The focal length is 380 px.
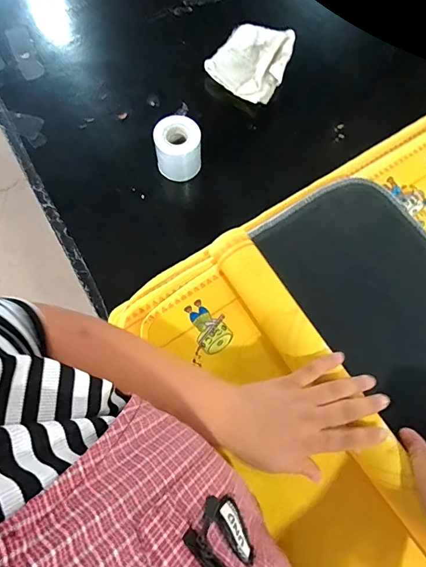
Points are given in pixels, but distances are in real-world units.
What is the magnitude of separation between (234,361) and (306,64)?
54.0 centimetres

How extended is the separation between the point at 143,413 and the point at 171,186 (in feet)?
1.32

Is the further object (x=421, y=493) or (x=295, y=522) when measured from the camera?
(x=295, y=522)

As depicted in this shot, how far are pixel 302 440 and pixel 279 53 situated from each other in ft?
1.90

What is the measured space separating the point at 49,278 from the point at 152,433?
1.30m

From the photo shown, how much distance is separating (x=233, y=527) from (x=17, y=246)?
1483 millimetres

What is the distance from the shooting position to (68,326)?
0.33 m

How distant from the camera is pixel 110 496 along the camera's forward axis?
0.617 ft

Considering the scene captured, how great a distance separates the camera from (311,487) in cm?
43.1

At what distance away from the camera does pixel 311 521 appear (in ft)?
1.41

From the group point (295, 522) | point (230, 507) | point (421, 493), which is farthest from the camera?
point (295, 522)

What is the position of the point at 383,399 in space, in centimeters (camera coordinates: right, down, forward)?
(18.5, 12.6, 41.5)

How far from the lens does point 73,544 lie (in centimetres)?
16.0

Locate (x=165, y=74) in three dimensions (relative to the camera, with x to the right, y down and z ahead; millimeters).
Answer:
(-82, -362, 664)

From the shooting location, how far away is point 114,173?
59.0cm

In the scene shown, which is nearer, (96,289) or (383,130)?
(96,289)

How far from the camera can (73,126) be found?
619mm

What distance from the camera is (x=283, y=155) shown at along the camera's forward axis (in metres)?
0.62

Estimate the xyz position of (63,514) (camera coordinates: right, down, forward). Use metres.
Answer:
(-0.066, 0.102, 0.169)

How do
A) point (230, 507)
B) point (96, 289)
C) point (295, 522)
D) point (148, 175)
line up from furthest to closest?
point (148, 175) > point (96, 289) > point (295, 522) > point (230, 507)

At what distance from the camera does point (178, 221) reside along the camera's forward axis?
21.91 inches

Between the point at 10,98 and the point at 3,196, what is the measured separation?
1110mm

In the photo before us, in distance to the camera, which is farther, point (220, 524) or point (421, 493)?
point (421, 493)
